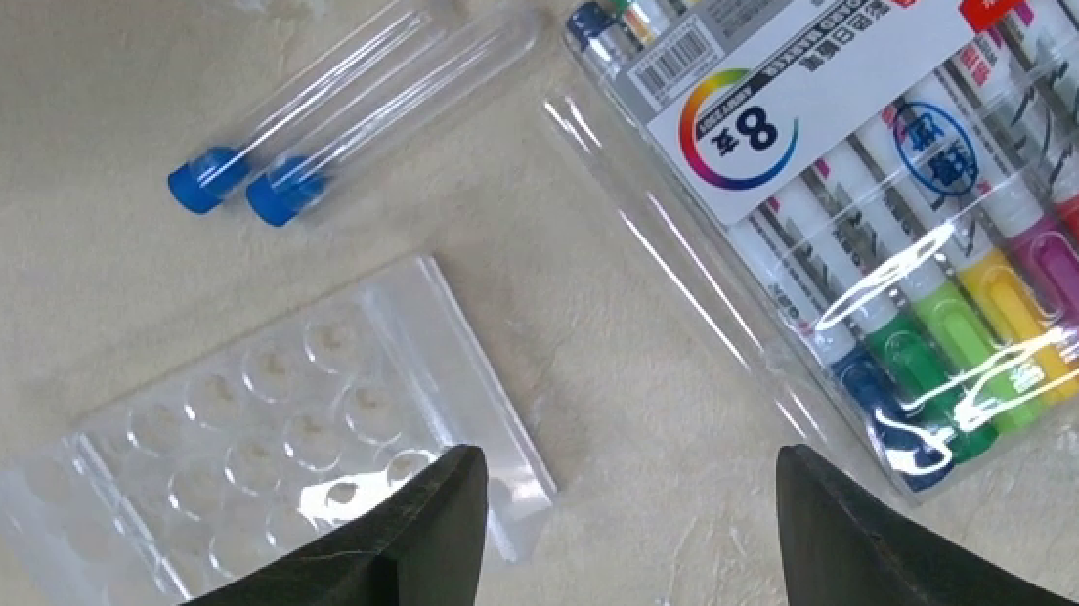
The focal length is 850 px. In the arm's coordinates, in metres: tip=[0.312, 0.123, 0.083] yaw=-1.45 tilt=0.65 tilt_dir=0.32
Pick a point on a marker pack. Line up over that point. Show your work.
Marker pack: pixel (919, 155)
Where the gripper would land: (676, 362)
Offset right in the image ≈ 0.055 m
Offset up in the image ≈ 0.052 m
Image right, in the arm's axes = (cos(yaw), sin(yaw)) = (cos(-1.45), sin(-1.45)) = (0.121, -0.993)
Image up, in the arm's axes = (-sin(yaw), cos(yaw)) = (0.993, 0.121)
Move = offset right * image right + offset up * image up = 0.055 * (0.121, -0.993) + 0.052 * (0.993, 0.121) = (0.058, -0.048) m
New position = tip + move = (0.312, 0.123) + (0.058, -0.048) = (0.370, 0.075) m
Distance to move = sqrt(0.058^2 + (-0.048)^2) = 0.075 m
Lined up already (within 0.02 m)? 0.075 >= 0.02, so no
